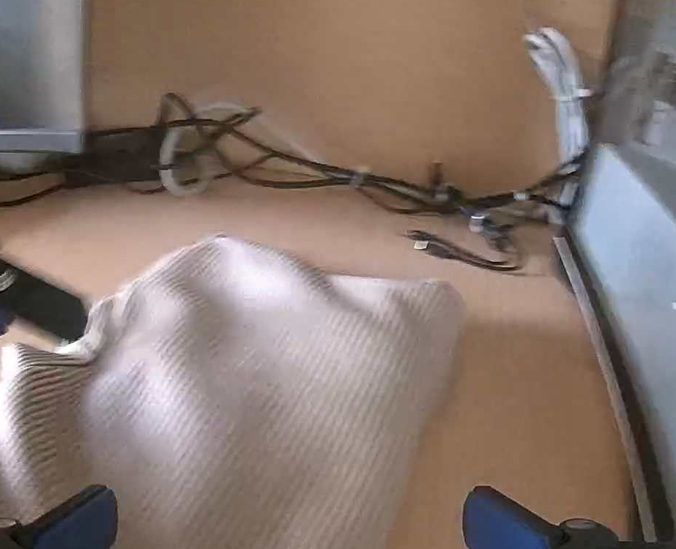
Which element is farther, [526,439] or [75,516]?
[526,439]

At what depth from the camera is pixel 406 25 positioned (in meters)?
0.459

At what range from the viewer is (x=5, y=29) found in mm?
298

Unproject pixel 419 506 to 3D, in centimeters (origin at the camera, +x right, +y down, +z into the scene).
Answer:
(4.0, 10.7, 23.7)

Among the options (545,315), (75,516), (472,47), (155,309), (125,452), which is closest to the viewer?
(75,516)

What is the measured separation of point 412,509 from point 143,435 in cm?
12.7

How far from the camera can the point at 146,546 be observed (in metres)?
0.167

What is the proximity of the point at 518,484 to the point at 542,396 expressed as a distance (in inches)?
2.98

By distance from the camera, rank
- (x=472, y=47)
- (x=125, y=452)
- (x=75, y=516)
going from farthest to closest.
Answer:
1. (x=472, y=47)
2. (x=125, y=452)
3. (x=75, y=516)

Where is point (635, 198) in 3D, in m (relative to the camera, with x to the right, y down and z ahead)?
(0.201, -0.059, 0.333)

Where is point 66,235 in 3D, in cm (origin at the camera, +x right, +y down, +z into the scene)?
(-21.1, -3.7, 39.4)

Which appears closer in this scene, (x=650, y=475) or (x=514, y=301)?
(x=650, y=475)

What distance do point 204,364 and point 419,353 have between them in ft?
0.354

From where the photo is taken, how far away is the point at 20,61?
309mm

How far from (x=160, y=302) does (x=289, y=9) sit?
12.77 inches

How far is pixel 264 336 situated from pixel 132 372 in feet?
0.218

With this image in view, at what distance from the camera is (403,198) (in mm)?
510

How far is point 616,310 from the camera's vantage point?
1.091ft

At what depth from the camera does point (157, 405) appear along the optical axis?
21.7 centimetres

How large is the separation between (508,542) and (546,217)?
448 mm

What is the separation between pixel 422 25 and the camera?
457 mm

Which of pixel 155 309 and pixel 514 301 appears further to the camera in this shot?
pixel 514 301

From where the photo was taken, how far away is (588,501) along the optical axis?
25.1cm
